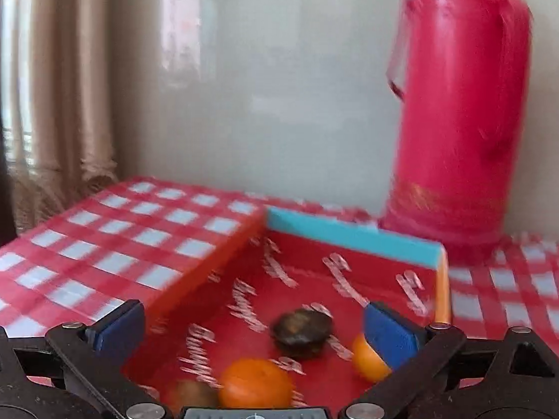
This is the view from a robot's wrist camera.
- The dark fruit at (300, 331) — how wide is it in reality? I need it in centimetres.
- 3.8 cm.
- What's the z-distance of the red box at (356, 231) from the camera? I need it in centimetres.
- 32.4 cm.
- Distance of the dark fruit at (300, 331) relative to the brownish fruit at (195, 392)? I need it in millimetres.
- 87 mm.
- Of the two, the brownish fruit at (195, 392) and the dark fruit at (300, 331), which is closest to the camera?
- The brownish fruit.
